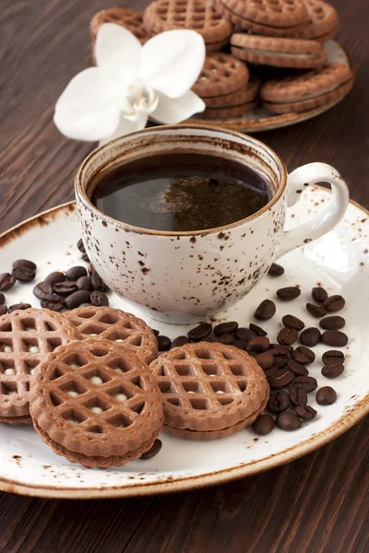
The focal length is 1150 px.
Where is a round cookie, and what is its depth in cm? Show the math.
Location: (96, 404)
Edges: (40, 366), (153, 441)
Size in the image = √((153 − 40)² + (441 − 366)²) = 136 px
True size ≈ 4.8 cm
Distance = focal length × true size / size in the image = 1150 × 4.8 / 136 = 40.6 cm
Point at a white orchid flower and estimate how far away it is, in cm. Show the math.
Location: (133, 84)
Edges: (55, 123), (203, 49)
Size in the image = √((203 − 55)² + (123 − 49)²) = 165 px
True size ≈ 8.6 cm
Distance = focal length × true size / size in the image = 1150 × 8.6 / 165 = 59.9 cm
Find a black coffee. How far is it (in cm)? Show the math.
Location: (180, 192)
Edges: (91, 195), (270, 190)
Size in the image = √((270 − 91)² + (195 − 190)²) = 179 px
True size ≈ 7.4 cm
Distance = focal length × true size / size in the image = 1150 × 7.4 / 179 = 47.5 cm
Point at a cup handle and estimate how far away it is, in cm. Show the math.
Location: (323, 217)
Edges: (280, 256), (328, 165)
Size in the image = √((328 − 280)² + (256 − 165)²) = 103 px
True size ≈ 4.2 cm
Distance = focal length × true size / size in the image = 1150 × 4.2 / 103 = 46.9 cm
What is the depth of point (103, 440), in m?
0.394
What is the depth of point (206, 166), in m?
0.485
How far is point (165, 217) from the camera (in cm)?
46.0
